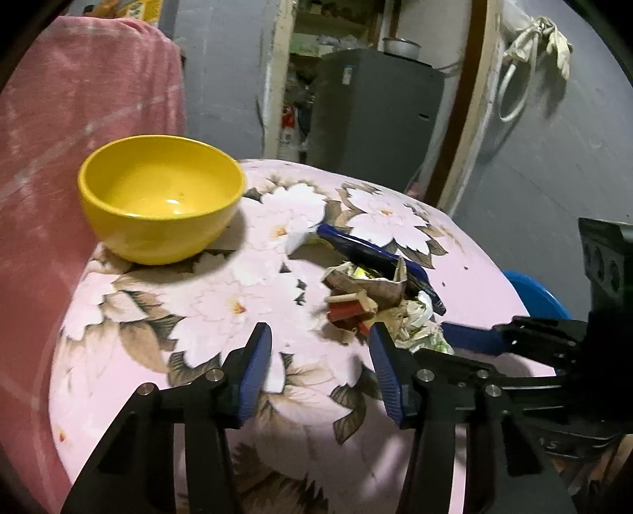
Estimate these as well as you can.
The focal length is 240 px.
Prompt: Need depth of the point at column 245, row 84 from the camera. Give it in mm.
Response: around 442 mm

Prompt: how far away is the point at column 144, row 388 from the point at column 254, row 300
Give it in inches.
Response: around 4.1 in

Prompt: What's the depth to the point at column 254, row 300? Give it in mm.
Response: around 164 mm

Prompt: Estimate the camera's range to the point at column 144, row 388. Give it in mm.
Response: around 63 mm

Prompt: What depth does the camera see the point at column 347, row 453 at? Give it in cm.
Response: around 9.5 cm

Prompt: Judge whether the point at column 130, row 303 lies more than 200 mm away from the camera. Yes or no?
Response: no

